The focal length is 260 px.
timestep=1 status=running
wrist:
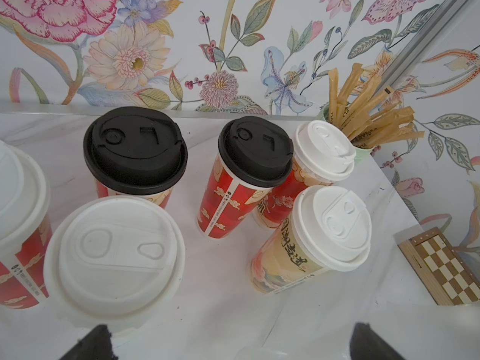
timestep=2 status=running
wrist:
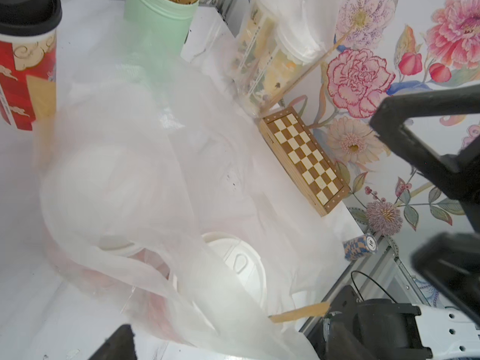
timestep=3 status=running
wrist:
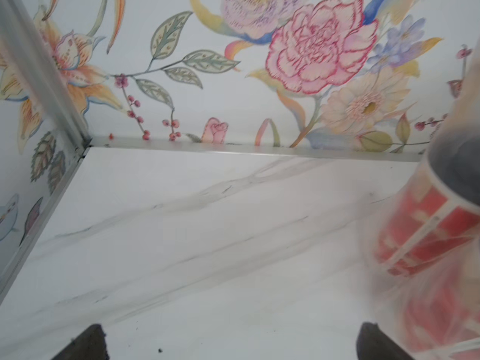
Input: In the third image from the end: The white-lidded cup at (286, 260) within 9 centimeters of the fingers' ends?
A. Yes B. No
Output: B. No
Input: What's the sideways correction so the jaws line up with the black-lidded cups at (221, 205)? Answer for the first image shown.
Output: left by 1.3 centimeters
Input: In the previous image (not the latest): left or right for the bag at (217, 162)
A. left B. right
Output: A. left
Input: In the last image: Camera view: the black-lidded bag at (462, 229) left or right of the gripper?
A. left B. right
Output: B. right
